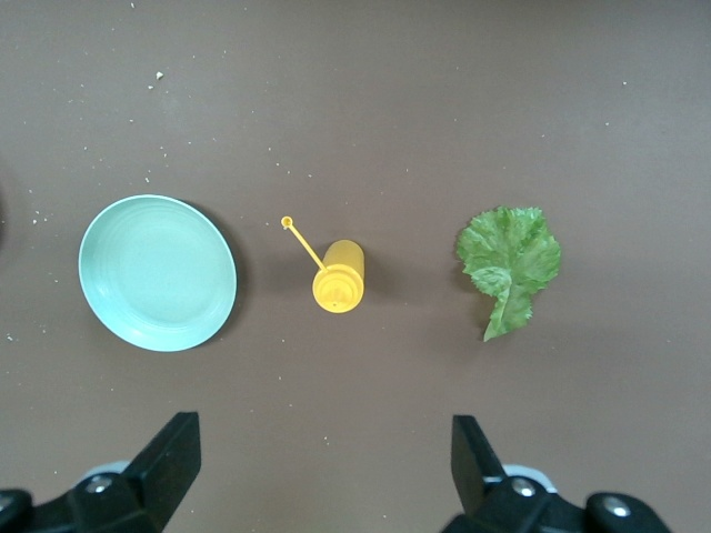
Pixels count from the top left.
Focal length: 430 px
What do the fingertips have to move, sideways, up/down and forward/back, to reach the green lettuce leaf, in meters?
Head 0.194 meters to the right, 0.041 meters up and 0.359 meters forward.

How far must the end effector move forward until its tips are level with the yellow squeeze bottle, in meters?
Roughly 0.229 meters.

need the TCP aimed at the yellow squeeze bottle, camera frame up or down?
Camera frame says up.

